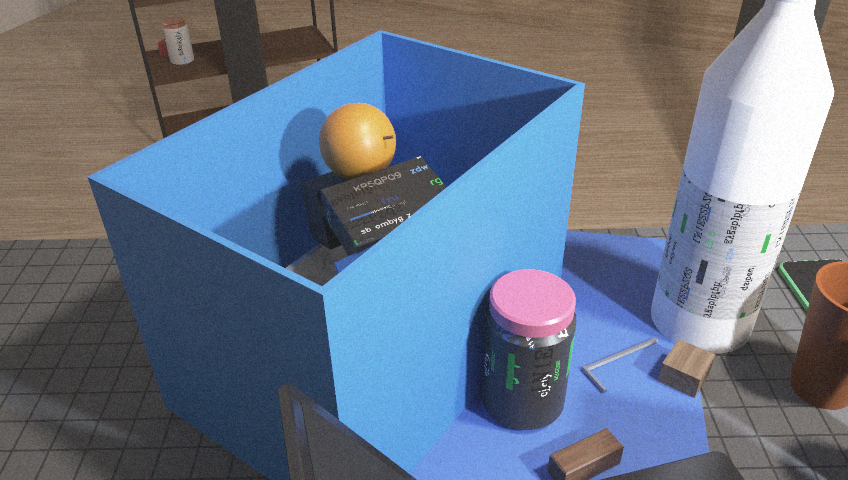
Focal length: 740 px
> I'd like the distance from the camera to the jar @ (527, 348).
Roughly 517 mm from the viewpoint.
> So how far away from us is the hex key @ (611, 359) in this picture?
Roughly 630 mm.
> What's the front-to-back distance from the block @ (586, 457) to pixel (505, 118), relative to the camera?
My estimate is 94 mm.
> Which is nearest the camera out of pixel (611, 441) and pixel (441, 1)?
The closer one is pixel (611, 441).
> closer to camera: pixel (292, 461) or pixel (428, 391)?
The closer one is pixel (292, 461).
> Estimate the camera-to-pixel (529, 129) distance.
Approximately 512 mm.
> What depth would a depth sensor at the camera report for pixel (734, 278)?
Somewhere near 588 mm.
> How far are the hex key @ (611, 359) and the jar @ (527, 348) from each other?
~146 mm
